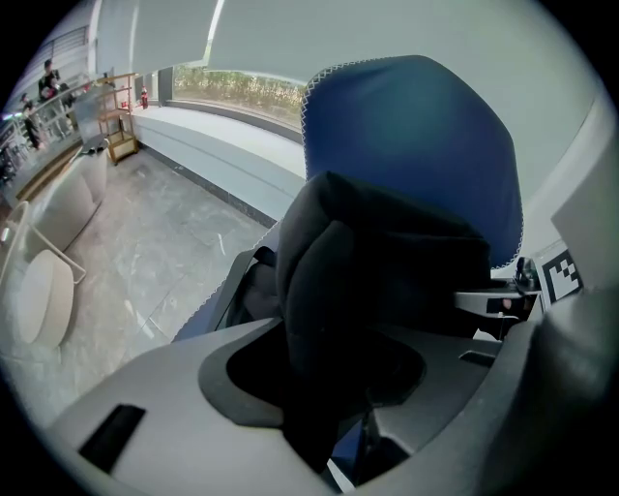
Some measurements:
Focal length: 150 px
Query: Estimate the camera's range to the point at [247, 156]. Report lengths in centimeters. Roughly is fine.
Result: 52 centimeters
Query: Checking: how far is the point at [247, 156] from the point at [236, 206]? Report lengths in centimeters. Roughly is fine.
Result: 36 centimeters
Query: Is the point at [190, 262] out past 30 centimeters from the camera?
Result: Yes
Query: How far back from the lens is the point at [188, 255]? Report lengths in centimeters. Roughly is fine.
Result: 58 centimeters
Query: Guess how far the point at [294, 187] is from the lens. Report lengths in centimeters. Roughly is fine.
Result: 56 centimeters
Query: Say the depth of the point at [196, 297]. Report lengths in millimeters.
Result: 508 millimeters
